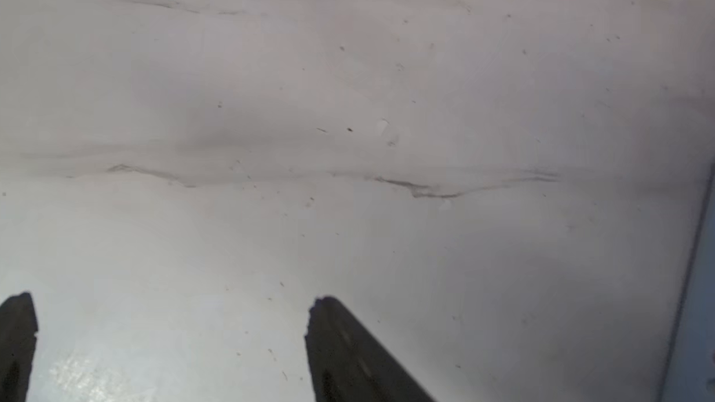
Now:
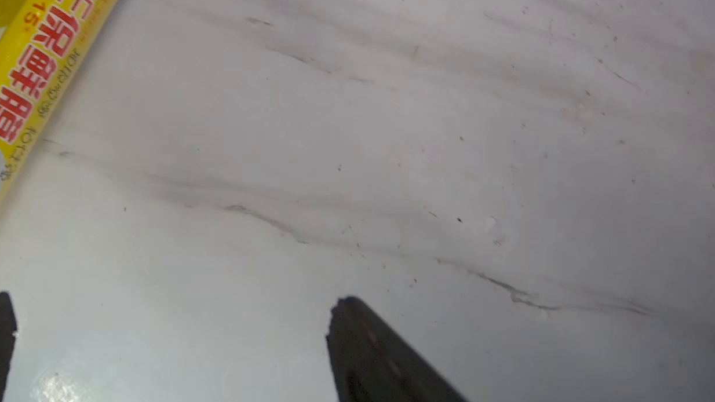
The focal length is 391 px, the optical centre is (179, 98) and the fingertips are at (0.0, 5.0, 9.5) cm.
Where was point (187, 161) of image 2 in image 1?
[61, 132]
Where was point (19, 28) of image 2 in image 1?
out of view
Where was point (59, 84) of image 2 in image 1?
out of view
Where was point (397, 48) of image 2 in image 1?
out of view
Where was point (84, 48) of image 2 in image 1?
out of view
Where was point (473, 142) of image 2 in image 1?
[355, 49]
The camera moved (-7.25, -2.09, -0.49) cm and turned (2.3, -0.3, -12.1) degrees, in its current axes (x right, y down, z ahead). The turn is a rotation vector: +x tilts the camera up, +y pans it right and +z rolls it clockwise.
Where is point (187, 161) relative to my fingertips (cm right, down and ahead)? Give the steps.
In image 1: (61, 132)
Lens distortion: small
With the camera's turn undone = (61, 132) rotated by (-2.3, 0.3, 12.1) degrees = (57, 122)
Shift in x = 57 - 187 = -130 px
Pixels from centre = 57 - 179 = -122 px
Depth = (focal length × move right - pixels from centre × move ahead) / shift = (391 × (-7.25) - (-122) × (-0.49)) / (-130) = (-2834.75 - 59.78) / (-130) = -2894.53 / (-130) = 22.3 cm
Right of the camera ≈ 0.5 cm
Down from the camera ≈ 3.3 cm
Offset = (right, down, depth) - fingertips = (0.5, 3.3, 22.3) - (0.0, 5.0, 9.5) = (0.5, -1.7, 12.8) cm
Would the fingertips close on that exact spot? no
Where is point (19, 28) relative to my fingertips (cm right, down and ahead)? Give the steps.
In image 1: out of view, so can't triangulate
Depth by eye ≈ 18.9 cm
Right of the camera ≈ -7.7 cm
Down from the camera ≈ -3.2 cm
Offset = (right, down, depth) - fingertips = (-7.7, -3.2, 18.9) - (0.0, 5.0, 9.5) = (-7.7, -8.2, 9.4) cm
Would the fingertips close on that exact spot? no
